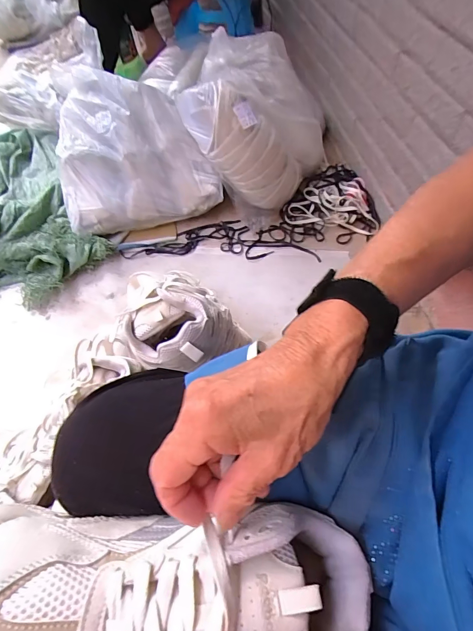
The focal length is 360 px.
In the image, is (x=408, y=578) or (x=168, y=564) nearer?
(x=168, y=564)

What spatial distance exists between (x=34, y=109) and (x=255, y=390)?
153.9cm

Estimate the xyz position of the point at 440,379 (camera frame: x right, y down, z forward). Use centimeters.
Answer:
(16.2, 5.1, 28.6)

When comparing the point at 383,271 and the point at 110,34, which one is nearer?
the point at 383,271

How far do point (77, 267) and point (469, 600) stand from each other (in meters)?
0.931

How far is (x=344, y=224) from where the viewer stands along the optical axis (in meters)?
0.946

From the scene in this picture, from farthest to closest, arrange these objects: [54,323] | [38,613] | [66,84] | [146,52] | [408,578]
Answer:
[146,52] > [66,84] > [54,323] > [408,578] > [38,613]

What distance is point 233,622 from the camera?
0.188m

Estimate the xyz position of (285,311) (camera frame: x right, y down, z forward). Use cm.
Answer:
(11.2, -0.9, 82.2)

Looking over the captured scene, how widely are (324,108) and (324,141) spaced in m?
0.098

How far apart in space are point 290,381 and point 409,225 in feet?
0.445

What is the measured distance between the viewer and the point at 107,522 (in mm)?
243

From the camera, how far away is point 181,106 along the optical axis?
38.34 inches

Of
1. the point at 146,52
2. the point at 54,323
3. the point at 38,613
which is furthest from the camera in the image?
the point at 146,52

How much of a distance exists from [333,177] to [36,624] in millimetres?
1069

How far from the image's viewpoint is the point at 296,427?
18.3 centimetres

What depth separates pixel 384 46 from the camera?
30.32 inches

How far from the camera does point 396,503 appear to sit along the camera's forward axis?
24.8cm

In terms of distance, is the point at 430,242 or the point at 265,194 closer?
the point at 430,242

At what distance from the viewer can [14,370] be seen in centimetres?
77.4

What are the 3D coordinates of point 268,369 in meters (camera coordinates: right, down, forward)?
(0.017, 0.029, 0.193)

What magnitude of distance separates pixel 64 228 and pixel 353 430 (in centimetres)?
95.8

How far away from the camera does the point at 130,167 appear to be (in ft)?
3.035
